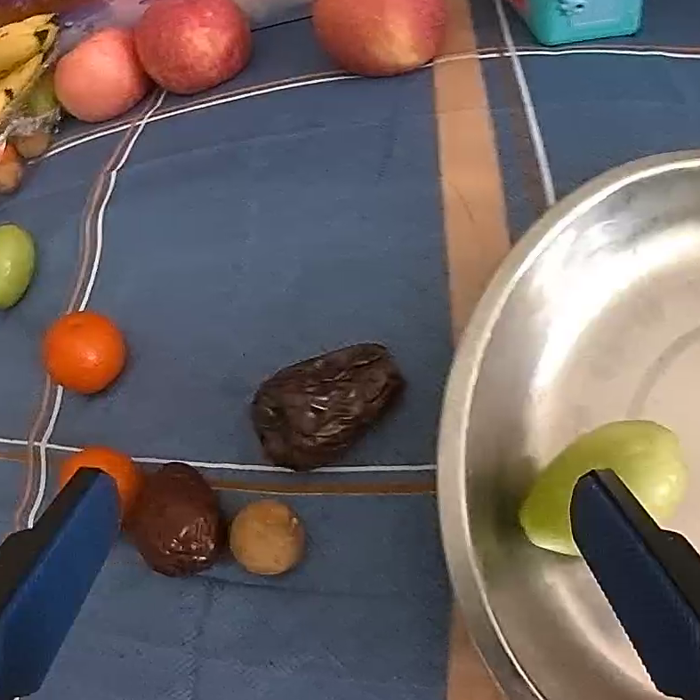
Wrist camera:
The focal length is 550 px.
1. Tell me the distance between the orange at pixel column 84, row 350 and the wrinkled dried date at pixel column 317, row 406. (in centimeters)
11.3
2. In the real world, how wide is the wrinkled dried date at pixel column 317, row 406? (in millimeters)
33
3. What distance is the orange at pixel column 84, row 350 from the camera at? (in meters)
0.219
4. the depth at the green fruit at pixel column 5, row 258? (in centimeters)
27.1
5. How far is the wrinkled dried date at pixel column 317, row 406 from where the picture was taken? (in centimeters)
17.6
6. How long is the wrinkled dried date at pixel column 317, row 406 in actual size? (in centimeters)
5.3
